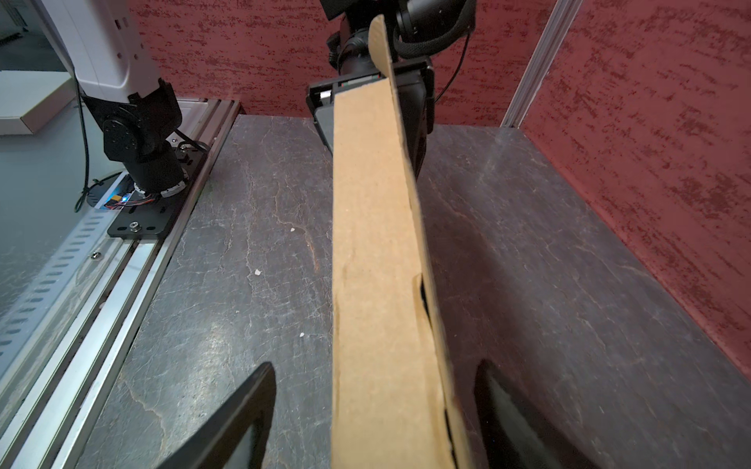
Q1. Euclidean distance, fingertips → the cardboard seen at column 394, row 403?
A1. Roughly 2.4 centimetres.

